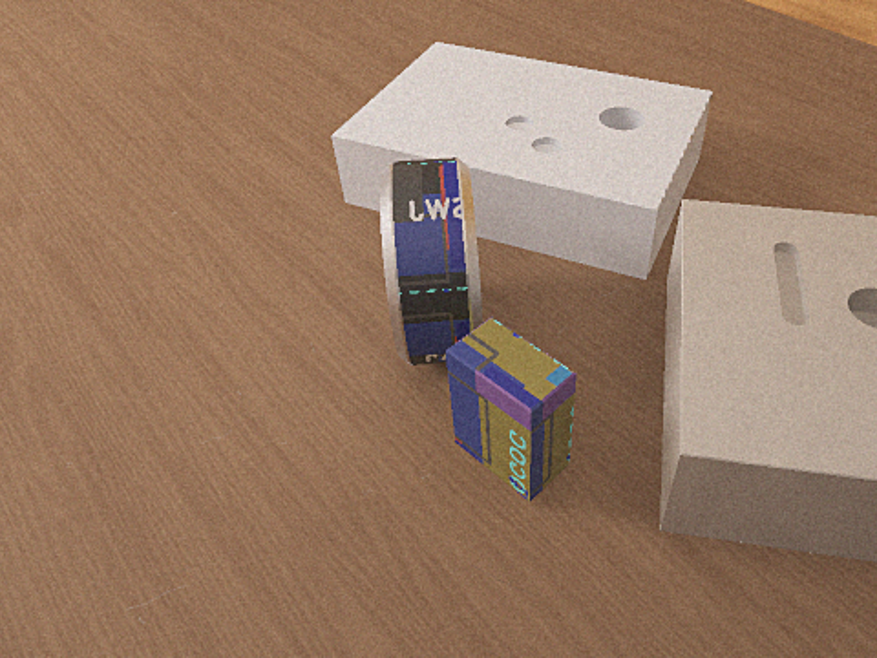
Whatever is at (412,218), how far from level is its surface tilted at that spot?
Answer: 27°
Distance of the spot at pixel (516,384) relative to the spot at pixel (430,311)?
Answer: 5 centimetres
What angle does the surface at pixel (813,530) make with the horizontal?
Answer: 90°
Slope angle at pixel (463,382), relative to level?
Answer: 90°
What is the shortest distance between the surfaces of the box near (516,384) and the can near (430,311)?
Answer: 1 centimetre
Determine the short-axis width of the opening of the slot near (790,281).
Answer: 1 centimetre
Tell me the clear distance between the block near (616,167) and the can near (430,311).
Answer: 3 centimetres
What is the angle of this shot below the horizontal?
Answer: 45°
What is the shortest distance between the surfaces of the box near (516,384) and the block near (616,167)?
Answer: 10 centimetres
